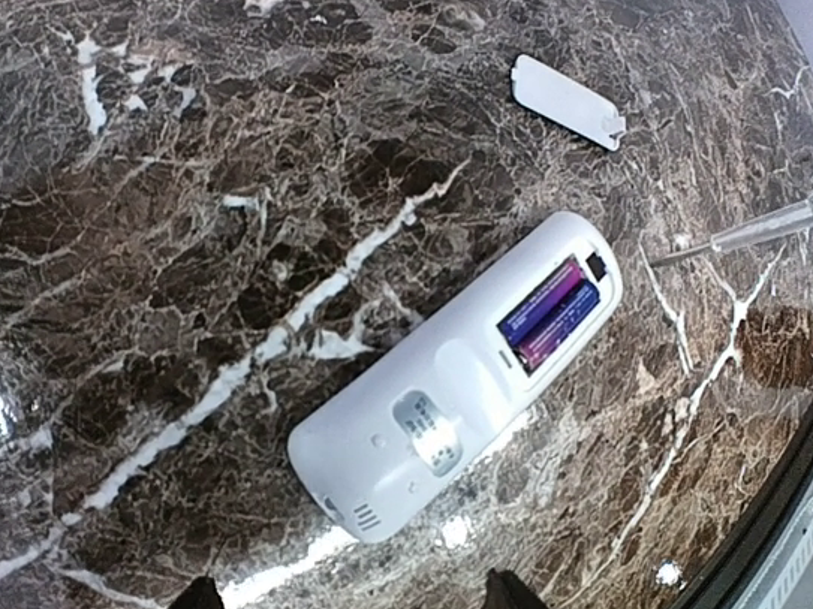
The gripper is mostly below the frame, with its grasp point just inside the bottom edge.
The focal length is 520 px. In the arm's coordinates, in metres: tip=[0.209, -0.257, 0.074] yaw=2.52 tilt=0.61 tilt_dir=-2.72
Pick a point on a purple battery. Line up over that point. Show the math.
Purple battery: pixel (554, 329)
Where the gripper would land: (286, 522)
Error right in the picture: about 0.087 m
Error up in the picture: about 0.060 m
Picture right, in the arm's axes = (cos(yaw), sin(yaw)) = (cos(2.52), sin(2.52)) = (-0.813, 0.582)
Picture up, in the arm's axes = (-sin(yaw), cos(yaw)) = (-0.582, -0.813)
Move = error right * picture right + error up * picture up = 0.087 * (-0.813, 0.582) + 0.060 * (-0.582, -0.813) = (-0.106, 0.002) m
Goal = tip + move = (0.209, -0.257) + (-0.106, 0.002) = (0.103, -0.255) m
Distance to move = sqrt((-0.106)^2 + 0.002^2) = 0.106 m
Lined up before the move (within 0.02 m)? 0.106 >= 0.02, so no
